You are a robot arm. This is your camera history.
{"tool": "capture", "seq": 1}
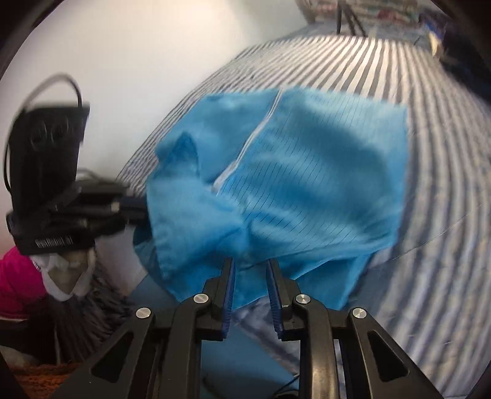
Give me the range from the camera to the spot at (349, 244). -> 0.12 m.
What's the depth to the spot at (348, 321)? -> 0.07 m.
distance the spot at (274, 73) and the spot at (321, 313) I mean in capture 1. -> 0.47 m.
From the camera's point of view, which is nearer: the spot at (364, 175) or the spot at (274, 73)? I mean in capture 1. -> The spot at (364, 175).
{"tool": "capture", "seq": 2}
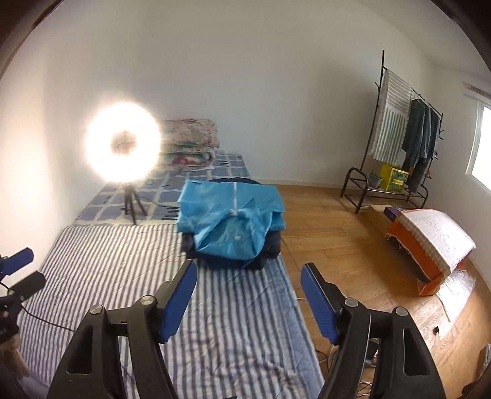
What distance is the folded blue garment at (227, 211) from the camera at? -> 0.57 m.
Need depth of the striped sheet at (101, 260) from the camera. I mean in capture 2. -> 0.59 m.
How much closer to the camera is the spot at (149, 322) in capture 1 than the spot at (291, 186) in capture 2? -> 2.01 m.
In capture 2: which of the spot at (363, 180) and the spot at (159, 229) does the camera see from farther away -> The spot at (363, 180).
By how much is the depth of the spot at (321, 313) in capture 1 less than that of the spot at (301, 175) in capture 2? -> 1.99 m.
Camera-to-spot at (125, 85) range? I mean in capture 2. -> 1.20 m.
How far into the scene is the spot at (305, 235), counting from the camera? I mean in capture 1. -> 0.14 m.
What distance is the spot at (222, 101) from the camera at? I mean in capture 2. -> 1.51 m.
